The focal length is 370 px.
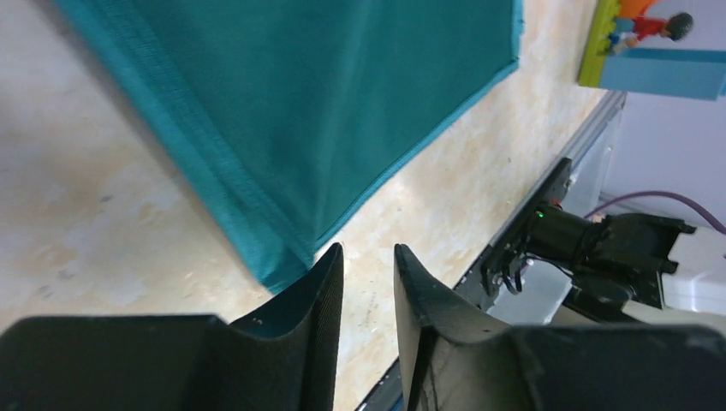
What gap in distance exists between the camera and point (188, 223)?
5.67 inches

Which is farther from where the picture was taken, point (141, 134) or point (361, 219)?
point (361, 219)

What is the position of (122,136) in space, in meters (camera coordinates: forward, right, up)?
(0.117, -0.079, 0.022)

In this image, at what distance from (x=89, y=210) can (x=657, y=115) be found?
2.367 feet

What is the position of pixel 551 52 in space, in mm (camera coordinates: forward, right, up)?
(327, 163, 136)

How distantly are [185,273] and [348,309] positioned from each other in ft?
0.406

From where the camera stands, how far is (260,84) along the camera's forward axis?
0.457 ft

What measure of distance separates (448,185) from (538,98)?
142 mm

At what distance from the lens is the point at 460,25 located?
0.215 m

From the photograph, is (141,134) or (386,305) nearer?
(141,134)

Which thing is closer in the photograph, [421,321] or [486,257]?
[421,321]

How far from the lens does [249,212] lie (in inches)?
6.07

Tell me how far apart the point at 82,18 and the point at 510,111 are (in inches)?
11.52

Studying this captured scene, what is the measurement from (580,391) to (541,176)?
0.452m

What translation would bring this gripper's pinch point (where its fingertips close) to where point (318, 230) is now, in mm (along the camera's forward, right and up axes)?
(38, -26, 7)

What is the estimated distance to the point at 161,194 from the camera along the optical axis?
0.132 metres

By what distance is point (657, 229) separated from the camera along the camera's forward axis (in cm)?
35.6

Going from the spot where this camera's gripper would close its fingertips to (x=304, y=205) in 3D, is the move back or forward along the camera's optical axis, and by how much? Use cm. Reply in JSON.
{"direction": "forward", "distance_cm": 2.5}

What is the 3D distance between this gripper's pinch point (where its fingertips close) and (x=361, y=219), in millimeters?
74

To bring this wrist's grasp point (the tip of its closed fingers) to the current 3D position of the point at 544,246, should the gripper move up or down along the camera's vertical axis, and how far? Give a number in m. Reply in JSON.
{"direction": "down", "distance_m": 0.027}

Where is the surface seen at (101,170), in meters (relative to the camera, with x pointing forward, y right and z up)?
(0.116, -0.085, 0.011)

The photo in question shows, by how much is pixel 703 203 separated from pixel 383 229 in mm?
671

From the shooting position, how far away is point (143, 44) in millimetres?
108

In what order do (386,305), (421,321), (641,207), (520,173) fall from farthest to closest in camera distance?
(641,207), (520,173), (386,305), (421,321)

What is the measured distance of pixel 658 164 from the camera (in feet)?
2.046

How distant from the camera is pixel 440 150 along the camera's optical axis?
0.256 m

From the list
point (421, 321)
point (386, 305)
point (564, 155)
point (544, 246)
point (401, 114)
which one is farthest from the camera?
point (564, 155)
